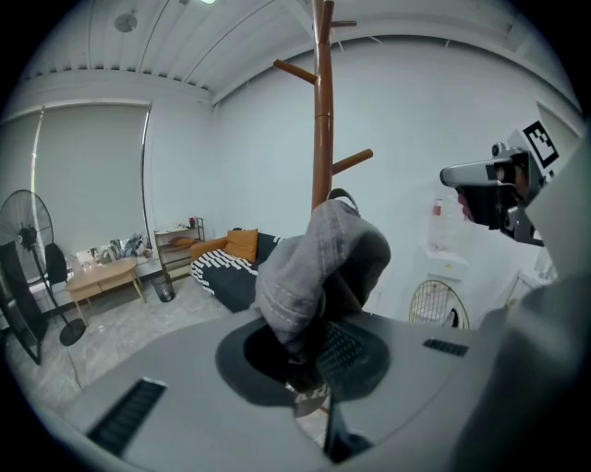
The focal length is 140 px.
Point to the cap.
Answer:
(319, 263)

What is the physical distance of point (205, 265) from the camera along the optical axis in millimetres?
1320

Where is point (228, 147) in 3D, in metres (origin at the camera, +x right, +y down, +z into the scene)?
(-0.965, -1.261, 1.651)

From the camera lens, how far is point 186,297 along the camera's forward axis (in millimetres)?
1239

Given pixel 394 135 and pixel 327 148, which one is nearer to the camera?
pixel 327 148

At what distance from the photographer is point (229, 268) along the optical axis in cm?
128.7

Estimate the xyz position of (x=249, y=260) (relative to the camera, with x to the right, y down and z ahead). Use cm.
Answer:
(-51.3, 26.4, 145.6)

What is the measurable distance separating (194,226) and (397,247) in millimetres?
2328

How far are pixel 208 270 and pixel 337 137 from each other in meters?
1.713

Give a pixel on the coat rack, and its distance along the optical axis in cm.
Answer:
(322,120), 18.3 cm

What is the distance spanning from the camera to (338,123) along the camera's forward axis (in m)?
0.945

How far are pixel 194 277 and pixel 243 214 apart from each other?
1082mm

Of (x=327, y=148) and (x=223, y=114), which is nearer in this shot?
(x=327, y=148)

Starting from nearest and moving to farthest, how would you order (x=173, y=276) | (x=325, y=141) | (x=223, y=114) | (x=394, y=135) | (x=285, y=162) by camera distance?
1. (x=325, y=141)
2. (x=394, y=135)
3. (x=285, y=162)
4. (x=173, y=276)
5. (x=223, y=114)

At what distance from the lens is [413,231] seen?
83.1 cm

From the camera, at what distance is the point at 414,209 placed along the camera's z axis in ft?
2.651

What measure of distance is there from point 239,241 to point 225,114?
1965 mm

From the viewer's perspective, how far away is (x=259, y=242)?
1.559 m

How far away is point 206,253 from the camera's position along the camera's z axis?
4.942ft
